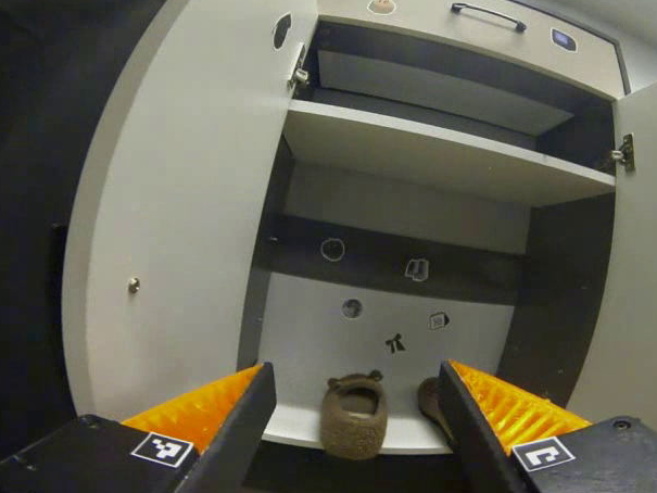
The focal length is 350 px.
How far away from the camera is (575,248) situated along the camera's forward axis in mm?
465

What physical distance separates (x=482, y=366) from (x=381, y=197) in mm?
441

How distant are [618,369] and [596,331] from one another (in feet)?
0.27

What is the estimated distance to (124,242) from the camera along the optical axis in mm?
125

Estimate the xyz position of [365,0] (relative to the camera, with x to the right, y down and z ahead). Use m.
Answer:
(0.040, -0.391, 0.371)

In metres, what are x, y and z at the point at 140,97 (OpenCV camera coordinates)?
(-0.074, -0.061, 0.107)

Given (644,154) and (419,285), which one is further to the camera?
(419,285)

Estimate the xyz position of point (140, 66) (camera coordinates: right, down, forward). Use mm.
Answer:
(-76, -75, 103)

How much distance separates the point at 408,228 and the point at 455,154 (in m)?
0.23

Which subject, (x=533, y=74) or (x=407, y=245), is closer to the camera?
(x=533, y=74)

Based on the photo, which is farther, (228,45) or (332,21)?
(332,21)

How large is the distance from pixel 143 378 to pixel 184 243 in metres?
0.09

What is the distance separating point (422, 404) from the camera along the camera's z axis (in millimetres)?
469

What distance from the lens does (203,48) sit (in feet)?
0.45

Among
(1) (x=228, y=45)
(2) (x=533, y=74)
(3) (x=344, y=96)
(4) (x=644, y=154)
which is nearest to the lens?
(1) (x=228, y=45)

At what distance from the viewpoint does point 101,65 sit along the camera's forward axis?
22.00 inches

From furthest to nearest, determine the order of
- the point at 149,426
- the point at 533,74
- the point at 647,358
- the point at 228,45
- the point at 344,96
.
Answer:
the point at 344,96
the point at 533,74
the point at 647,358
the point at 228,45
the point at 149,426

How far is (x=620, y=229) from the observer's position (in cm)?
35.5

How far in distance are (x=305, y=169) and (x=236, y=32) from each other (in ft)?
1.47

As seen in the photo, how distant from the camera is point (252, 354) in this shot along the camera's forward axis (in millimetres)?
558

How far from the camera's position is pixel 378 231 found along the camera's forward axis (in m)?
0.62

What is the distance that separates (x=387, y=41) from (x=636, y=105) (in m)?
0.40

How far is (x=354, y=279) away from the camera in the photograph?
616 millimetres
